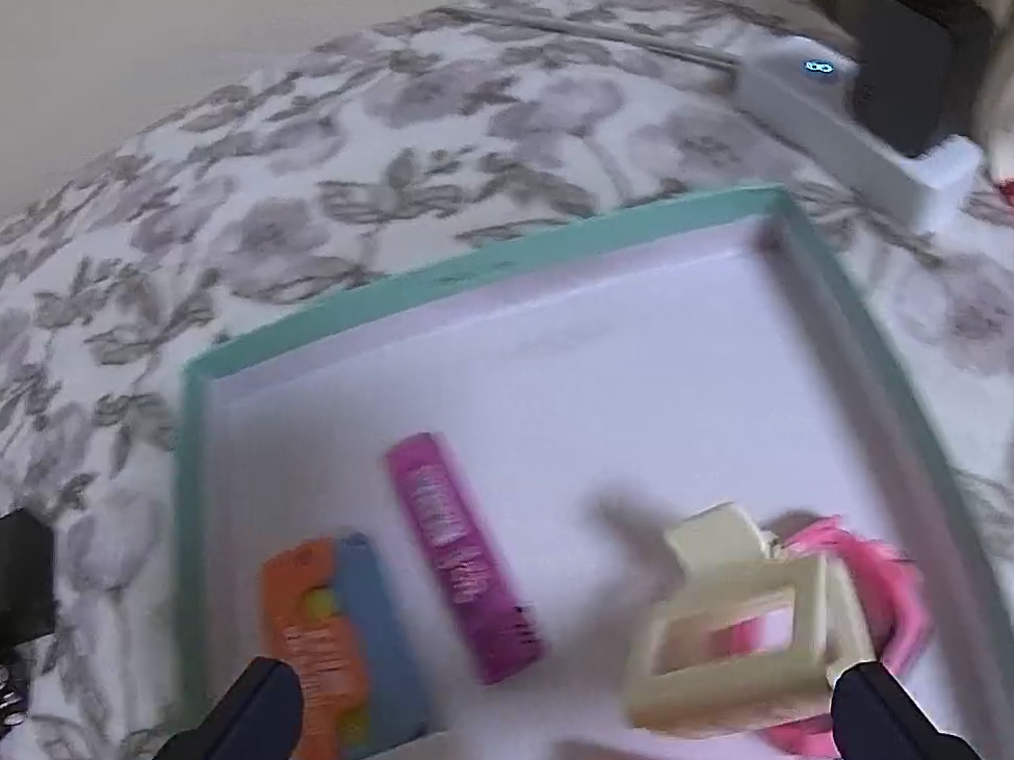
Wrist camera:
Q: Relative to the orange-and-blue case at (333, 659), is steering to the right a move toward or away from it?
A: Away from.
Q: Would a left-to-right scan of this photo reach the pink bar at (463, 560) before the white power strip at (853, 134)?
A: Yes.
